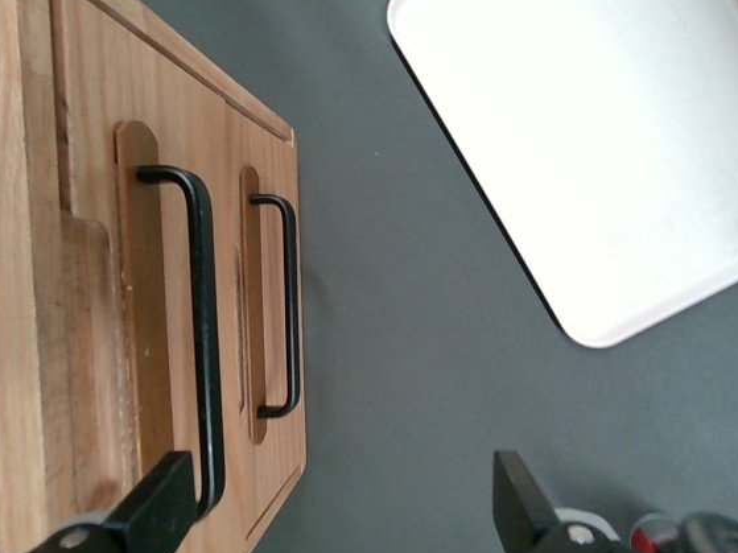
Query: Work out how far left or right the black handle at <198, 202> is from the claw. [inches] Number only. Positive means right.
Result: -2.6
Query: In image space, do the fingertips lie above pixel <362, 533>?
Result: yes
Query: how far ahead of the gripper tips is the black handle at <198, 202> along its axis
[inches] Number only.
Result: 3.1
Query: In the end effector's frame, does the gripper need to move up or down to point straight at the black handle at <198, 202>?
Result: up
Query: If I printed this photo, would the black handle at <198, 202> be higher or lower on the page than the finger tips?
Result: higher
